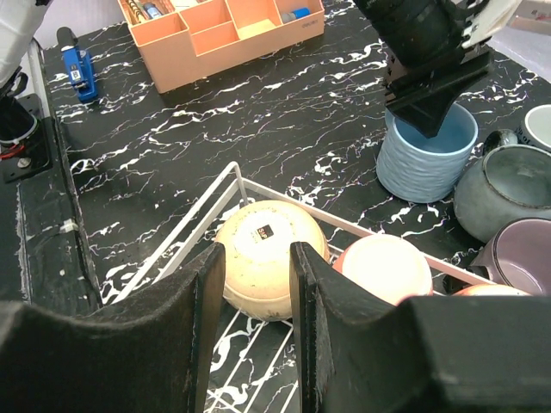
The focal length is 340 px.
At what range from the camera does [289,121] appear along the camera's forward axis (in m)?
0.51

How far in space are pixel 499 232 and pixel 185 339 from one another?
30.3 centimetres

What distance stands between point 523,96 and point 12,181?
774 millimetres

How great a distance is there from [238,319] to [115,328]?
0.33 metres

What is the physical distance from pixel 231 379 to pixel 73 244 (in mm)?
271

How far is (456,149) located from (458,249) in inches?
4.62

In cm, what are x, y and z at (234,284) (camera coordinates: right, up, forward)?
(-3.2, -5.7, 25.7)

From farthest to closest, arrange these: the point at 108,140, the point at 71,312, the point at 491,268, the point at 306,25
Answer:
1. the point at 306,25
2. the point at 108,140
3. the point at 71,312
4. the point at 491,268

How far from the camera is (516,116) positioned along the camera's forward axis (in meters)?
0.48

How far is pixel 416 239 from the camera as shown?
15.48 inches

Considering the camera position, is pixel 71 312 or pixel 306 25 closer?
pixel 71 312

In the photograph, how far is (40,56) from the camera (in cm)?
68.6

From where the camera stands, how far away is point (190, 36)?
524 mm

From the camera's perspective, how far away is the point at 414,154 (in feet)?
1.19

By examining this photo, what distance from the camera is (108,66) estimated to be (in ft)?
2.09

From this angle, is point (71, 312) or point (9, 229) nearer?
point (71, 312)

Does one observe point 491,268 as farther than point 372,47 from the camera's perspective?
No

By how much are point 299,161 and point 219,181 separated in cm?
20.5

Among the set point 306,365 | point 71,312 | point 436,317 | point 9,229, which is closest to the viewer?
point 436,317

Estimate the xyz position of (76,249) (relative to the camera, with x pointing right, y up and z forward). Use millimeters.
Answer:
(-257, -52, 431)

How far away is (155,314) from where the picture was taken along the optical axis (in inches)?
2.89

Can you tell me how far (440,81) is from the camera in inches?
12.35

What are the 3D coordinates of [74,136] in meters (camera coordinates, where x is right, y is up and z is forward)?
(-0.326, 0.119, 0.542)
